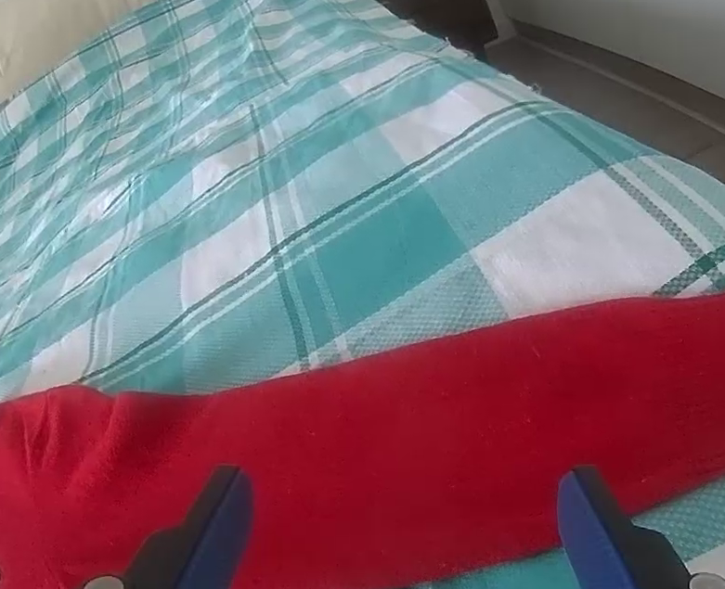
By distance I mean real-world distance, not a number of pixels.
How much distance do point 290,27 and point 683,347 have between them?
0.953 m

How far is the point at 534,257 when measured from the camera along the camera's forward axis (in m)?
0.240

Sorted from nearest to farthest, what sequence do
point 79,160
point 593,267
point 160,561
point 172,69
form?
1. point 160,561
2. point 593,267
3. point 79,160
4. point 172,69

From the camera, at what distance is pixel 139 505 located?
260 mm

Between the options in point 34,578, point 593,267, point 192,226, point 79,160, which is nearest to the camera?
point 593,267

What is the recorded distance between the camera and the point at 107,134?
41.11 inches

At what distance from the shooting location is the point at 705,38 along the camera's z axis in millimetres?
903

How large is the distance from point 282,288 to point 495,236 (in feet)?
0.407

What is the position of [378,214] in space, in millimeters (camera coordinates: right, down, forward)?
(9, -44, 317)

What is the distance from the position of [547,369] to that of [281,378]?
0.420ft

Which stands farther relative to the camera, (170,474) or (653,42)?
(653,42)

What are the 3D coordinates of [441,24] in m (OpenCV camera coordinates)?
(0.200, -0.727, 1.411)

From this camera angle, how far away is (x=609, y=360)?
19.1 centimetres

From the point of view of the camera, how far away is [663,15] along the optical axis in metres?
0.989

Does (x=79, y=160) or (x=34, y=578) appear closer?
(x=34, y=578)

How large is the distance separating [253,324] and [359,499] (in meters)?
0.137

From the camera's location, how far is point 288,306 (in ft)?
1.010

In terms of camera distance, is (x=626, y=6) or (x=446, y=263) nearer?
(x=446, y=263)

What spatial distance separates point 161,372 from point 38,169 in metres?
1.087

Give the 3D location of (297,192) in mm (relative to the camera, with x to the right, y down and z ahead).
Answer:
(-44, -69, 385)

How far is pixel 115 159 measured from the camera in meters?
0.873

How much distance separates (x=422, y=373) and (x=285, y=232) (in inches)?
6.43

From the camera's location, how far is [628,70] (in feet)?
4.102
